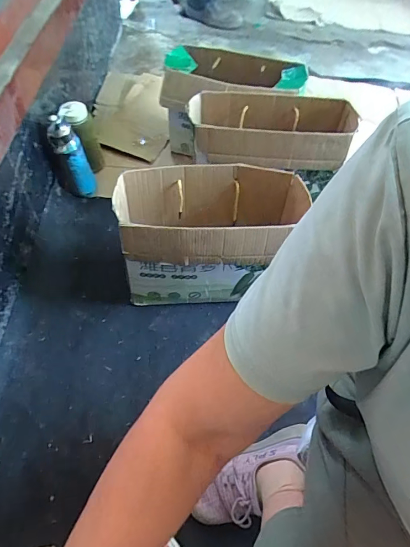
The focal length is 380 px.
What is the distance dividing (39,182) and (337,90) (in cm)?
99.6

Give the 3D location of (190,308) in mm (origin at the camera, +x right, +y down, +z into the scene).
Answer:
(-32, 80, 873)

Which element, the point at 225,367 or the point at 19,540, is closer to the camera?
the point at 225,367

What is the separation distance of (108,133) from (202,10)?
2.346 feet

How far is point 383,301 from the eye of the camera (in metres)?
0.195

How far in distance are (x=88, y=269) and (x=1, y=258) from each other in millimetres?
223

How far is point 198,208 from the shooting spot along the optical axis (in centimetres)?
83.3

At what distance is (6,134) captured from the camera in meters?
0.643

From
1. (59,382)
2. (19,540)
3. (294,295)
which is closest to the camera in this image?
(294,295)

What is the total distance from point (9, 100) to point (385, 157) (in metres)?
0.686

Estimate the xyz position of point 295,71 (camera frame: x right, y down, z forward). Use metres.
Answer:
(0.216, -0.482, 0.910)

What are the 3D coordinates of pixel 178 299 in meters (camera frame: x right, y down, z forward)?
(-0.060, 0.059, 0.856)

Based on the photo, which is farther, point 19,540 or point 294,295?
point 19,540

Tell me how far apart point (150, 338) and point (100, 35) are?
94.3cm

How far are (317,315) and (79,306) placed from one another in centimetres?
73.8

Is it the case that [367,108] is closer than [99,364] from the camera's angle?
No

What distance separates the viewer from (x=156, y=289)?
81.4 cm

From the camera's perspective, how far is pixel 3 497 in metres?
0.645

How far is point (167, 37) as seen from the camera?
4.664 feet

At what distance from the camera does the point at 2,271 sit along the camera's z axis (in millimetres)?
753

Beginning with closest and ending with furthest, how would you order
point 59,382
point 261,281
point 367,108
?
1. point 261,281
2. point 59,382
3. point 367,108

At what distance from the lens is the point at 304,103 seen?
0.863 m

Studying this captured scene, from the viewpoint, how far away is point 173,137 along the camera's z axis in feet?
3.462
